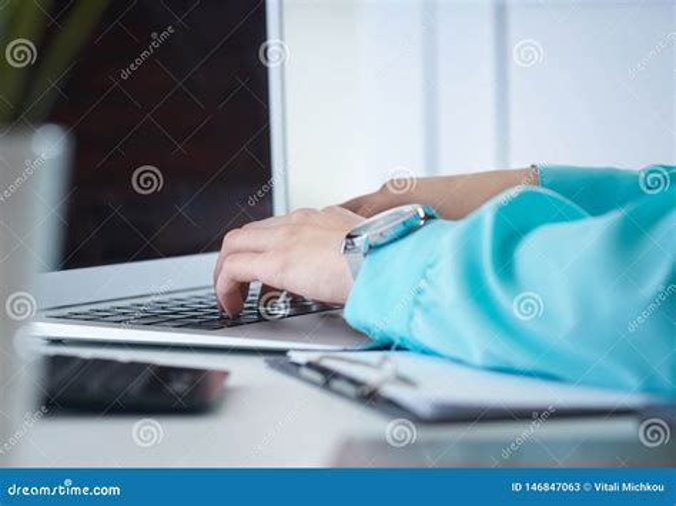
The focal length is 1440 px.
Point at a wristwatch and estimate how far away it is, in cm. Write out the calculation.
Position in the image: (382, 231)
Edge pixels: (344, 254), (428, 207)
Apparent span = sqrt((428 - 344)^2 + (254 - 207)^2) = 96 px
Actual span: about 7.0 cm
Depth = focal length * actual span / apparent span = 1440 * 7.0 / 96 = 105.0 cm
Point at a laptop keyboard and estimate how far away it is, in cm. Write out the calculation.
Position in the image: (196, 312)
Edge pixels: (47, 315), (338, 307)
Apparent span = sqrt((338 - 47)^2 + (315 - 307)^2) = 291 px
Actual span: about 23.5 cm
Depth = focal length * actual span / apparent span = 1440 * 23.5 / 291 = 116.3 cm
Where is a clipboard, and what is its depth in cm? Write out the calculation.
Position in the image: (432, 405)
Edge pixels: (267, 362), (658, 402)
Apparent span = sqrt((658 - 267)^2 + (402 - 362)^2) = 393 px
Actual span: about 24.6 cm
Depth = focal length * actual span / apparent span = 1440 * 24.6 / 393 = 90.1 cm
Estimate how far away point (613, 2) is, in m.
1.173
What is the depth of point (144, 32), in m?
1.232
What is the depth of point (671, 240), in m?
0.957
